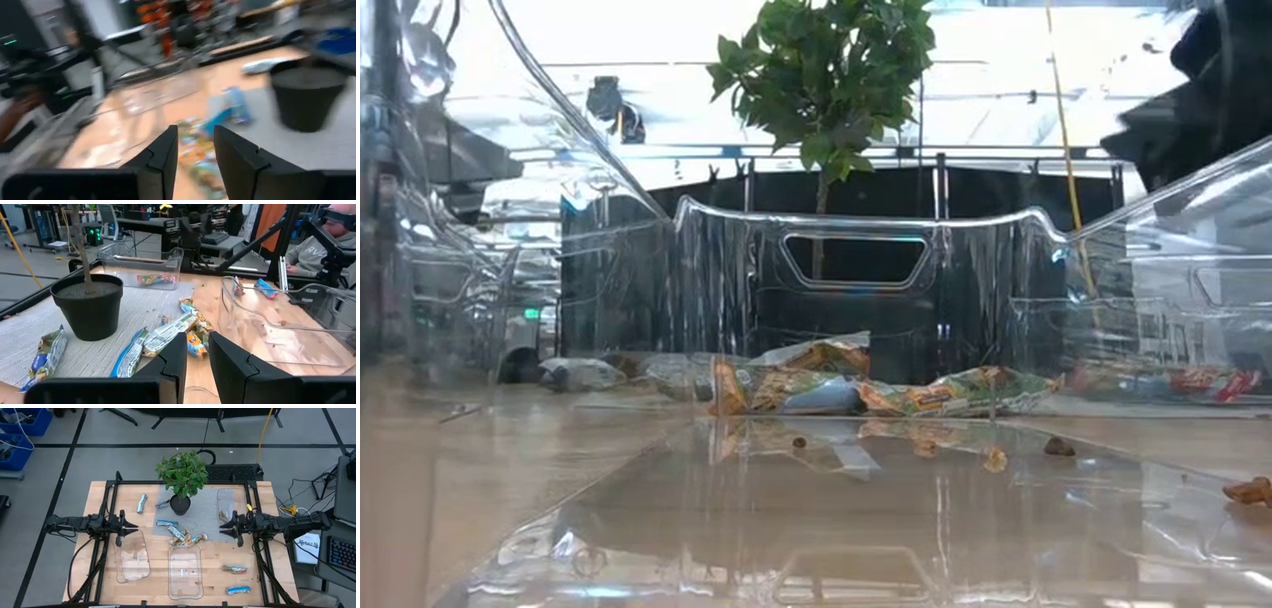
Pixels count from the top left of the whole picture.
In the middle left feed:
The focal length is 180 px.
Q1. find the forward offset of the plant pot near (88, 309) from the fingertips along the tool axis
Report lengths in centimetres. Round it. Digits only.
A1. 18

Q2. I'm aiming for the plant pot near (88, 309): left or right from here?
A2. left

